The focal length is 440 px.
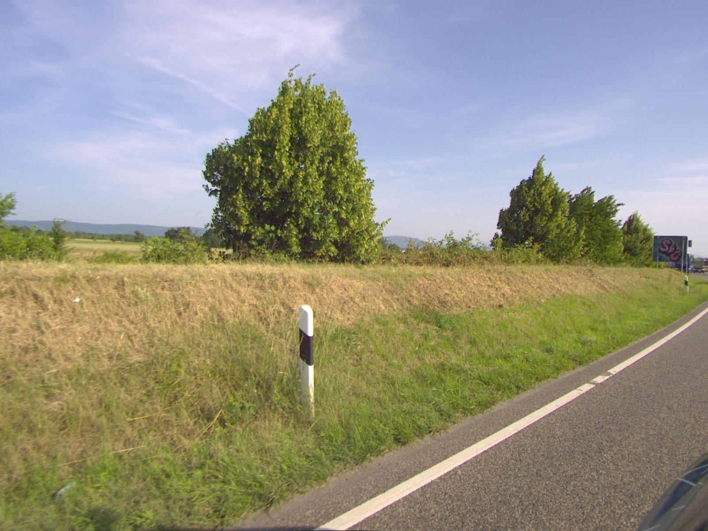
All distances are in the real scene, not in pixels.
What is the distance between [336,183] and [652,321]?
814 cm

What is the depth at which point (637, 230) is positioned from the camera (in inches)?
1776

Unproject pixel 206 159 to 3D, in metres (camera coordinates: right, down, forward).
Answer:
(-3.51, -2.44, 10.29)

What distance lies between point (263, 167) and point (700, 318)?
12.5 m

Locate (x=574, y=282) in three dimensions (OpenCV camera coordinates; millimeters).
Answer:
(6313, 452, 12886)

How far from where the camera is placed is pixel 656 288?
17641mm

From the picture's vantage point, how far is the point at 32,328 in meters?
3.50

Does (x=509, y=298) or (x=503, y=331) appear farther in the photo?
(x=509, y=298)

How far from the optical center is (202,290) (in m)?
4.79

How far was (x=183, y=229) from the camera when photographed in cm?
767

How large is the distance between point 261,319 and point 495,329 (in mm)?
4320

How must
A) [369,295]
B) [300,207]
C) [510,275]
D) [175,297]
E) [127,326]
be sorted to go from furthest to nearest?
[510,275], [300,207], [369,295], [175,297], [127,326]

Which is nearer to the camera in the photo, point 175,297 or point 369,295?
point 175,297

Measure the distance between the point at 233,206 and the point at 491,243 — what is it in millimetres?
10444

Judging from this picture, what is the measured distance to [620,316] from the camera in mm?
11193

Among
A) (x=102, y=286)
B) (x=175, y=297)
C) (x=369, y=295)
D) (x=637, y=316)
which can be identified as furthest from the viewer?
(x=637, y=316)

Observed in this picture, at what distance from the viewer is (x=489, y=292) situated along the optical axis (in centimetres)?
891

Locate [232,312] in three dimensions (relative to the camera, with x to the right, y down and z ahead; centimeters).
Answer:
(-133, 50, 476)

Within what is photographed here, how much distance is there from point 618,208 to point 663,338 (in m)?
23.0

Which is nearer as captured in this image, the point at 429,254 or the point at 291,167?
the point at 291,167

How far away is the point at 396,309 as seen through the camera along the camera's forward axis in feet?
21.6

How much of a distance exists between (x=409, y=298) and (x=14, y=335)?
202 inches

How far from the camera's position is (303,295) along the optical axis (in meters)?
5.63
